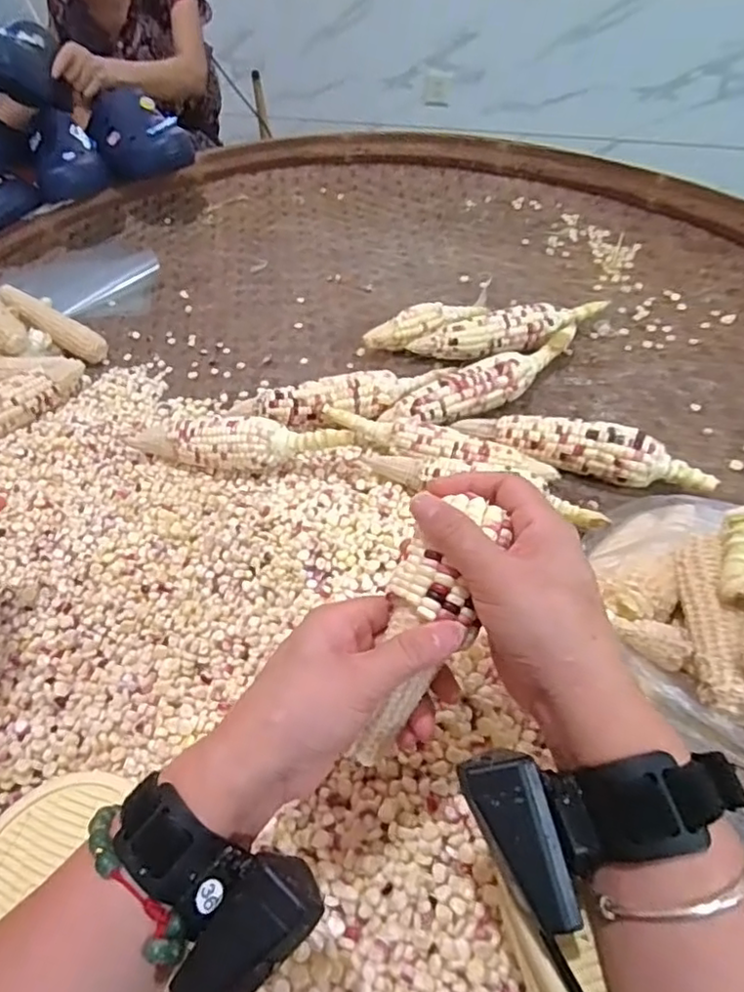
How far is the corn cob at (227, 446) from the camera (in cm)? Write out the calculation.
Endpoints: (127, 441), (353, 441)
True span ≈ 22.2 cm
Span in the image = 353 - 127 = 226 px
Focal length ≈ 610 px
Distance = focal length × true span / span in the image = 610 × 22.2 / 226 = 59.9 cm
